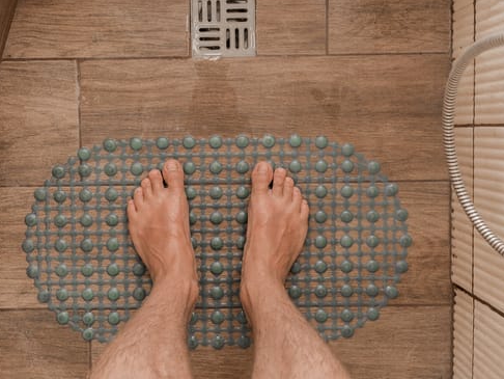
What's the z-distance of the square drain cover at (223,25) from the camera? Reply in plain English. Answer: It's about 1.48 metres away.
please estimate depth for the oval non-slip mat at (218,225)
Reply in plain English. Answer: Roughly 1.51 metres.
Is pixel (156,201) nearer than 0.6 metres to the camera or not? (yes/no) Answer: No.
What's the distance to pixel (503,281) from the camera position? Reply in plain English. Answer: 1.33 metres.
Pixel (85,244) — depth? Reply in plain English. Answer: The depth is 1.50 metres.
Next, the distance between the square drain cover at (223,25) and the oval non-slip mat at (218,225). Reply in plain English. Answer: Looks like 0.36 metres.
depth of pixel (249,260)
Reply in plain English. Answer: 1.48 metres, roughly.
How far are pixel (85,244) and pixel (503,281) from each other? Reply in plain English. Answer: roughly 0.72 metres
